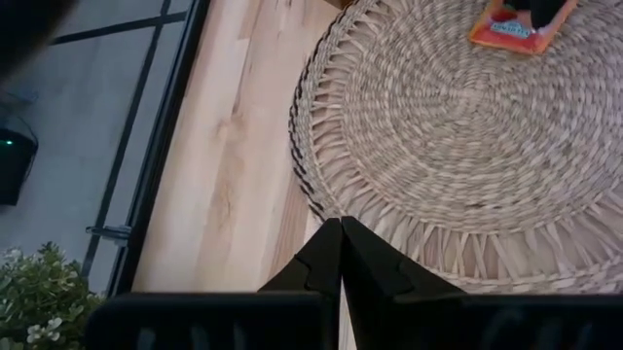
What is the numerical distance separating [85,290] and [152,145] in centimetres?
21.8

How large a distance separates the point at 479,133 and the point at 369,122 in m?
0.101

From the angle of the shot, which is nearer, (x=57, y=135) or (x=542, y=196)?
(x=542, y=196)

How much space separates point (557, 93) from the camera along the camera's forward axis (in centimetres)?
26.1

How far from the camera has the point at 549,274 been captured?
0.232 m

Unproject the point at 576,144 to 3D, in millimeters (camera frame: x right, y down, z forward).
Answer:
(208, -26, 246)

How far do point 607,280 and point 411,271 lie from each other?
0.244 metres

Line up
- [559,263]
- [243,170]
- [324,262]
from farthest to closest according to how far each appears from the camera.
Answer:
[243,170] → [559,263] → [324,262]

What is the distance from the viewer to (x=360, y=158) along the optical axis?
31.5 cm

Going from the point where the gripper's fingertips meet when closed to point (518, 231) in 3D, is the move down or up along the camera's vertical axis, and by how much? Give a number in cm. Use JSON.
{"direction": "down", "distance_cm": 2.4}

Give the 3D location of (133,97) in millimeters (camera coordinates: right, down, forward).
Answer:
(-1070, -477, 1868)

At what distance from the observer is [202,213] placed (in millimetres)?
381

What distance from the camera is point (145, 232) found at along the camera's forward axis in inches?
16.00

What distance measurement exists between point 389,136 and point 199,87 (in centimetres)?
28.4

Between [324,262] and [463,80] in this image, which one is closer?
[324,262]

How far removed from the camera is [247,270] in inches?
13.27

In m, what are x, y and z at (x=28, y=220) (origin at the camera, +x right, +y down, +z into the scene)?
(-1.789, 0.267, 1.963)

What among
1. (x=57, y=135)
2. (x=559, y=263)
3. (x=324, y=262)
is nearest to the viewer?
(x=324, y=262)

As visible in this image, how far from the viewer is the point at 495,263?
0.810ft

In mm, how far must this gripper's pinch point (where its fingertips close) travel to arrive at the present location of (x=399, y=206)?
191

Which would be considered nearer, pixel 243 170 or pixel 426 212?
pixel 426 212

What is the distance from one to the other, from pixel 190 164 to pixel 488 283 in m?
0.353

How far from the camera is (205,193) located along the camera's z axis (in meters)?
0.386

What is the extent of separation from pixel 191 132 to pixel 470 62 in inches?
13.45

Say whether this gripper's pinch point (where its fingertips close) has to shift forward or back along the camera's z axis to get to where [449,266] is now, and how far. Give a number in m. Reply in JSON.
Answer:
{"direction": "forward", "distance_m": 0.150}

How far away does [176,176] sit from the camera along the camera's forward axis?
41.3 centimetres

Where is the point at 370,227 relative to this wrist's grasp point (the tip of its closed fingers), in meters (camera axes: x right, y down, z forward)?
(0.043, 0.027, 0.184)
